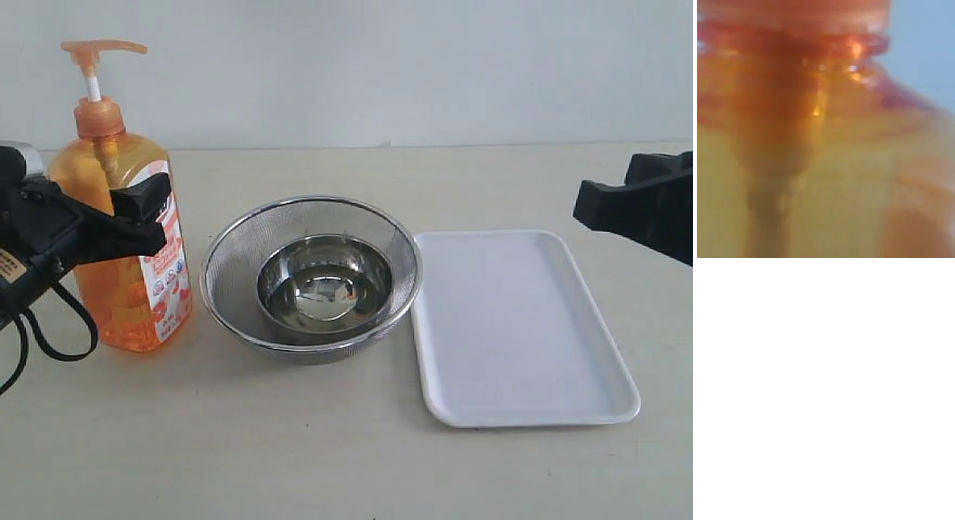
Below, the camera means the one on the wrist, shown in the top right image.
Input: Estimate the distance from the camera to pixel (905, 11). Measure in inches. Answer in a sentence.
Output: The camera is 19.0 inches from pixel (905, 11).
Input: How far off is pixel (951, 95) from whoever took this picture (inches)? Tell me briefly.
Output: About 21.7 inches.
Input: Based on this photo, what's the distance between pixel (913, 16) and pixel (936, 5) (inches)? Tell me briefly.
Output: Around 1.0 inches, point to point.
Input: How far does pixel (951, 95) sit from pixel (915, 62) (inches)? Tell me briefly.
Output: Approximately 2.6 inches.
Input: Find the distance between pixel (936, 5) and the camera. Measure in inches. Tell me briefly.
Output: 19.3 inches or so.
Input: What's the z-distance of pixel (917, 21) from the camera (inches)? Tell me briefly.
Output: 19.3 inches.
Input: What's the camera's distance to pixel (915, 62) (inches)? Tell me briefly.
Output: About 20.2 inches from the camera.
